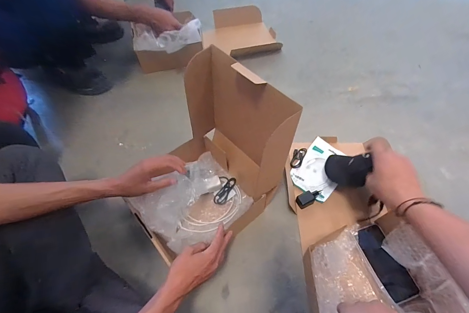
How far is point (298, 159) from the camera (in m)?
0.751
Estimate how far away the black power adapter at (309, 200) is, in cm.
66.8
